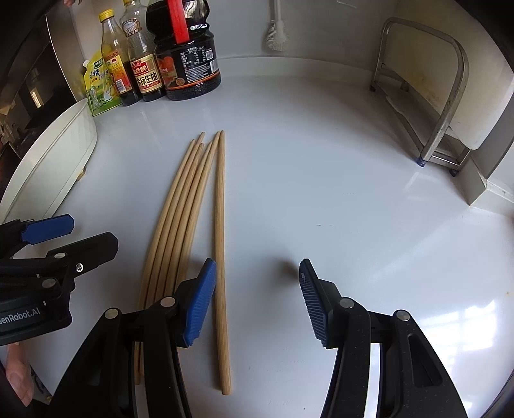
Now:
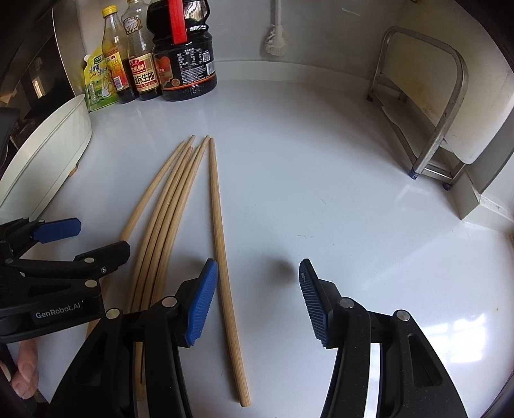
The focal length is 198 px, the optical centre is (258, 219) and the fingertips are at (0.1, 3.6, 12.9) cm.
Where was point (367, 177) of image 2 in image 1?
[376, 167]
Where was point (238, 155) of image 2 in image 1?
[248, 149]
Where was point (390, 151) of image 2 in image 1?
[397, 140]
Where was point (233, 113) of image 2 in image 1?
[239, 109]
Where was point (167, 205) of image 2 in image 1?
[176, 204]
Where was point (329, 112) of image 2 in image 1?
[335, 104]
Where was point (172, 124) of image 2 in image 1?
[179, 123]
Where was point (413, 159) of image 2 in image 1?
[420, 147]
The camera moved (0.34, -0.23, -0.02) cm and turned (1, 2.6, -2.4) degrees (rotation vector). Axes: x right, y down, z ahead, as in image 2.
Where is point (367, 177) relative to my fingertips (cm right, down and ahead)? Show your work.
Match in image 1: (376, 167)
Lens distortion: too large to triangulate
Depth ~ 17.5 cm
Right of the camera ~ 11.0 cm
Down from the camera ~ -4.2 cm
Offset = (right, down, depth) - fingertips = (11.0, -4.2, 17.5) - (0.1, 3.6, 12.9) = (10.9, -7.8, 4.6) cm
Would the fingertips close on that exact spot? no
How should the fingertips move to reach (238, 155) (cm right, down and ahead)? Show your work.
Match in image 1: (248, 149)
Lens distortion: small
With the camera's turn undone = (248, 149) rotated by (-1, -2.6, 2.4) degrees = (242, 152)
Parallax in x = 242 - 238 = 4 px, too small to triangulate
Depth ~ 18.8 cm
Right of the camera ~ -2.0 cm
Down from the camera ~ -6.3 cm
Offset = (right, down, depth) - fingertips = (-2.0, -6.3, 18.8) - (0.1, 3.6, 12.9) = (-2.1, -9.9, 5.9) cm
Would the fingertips close on that exact spot? no
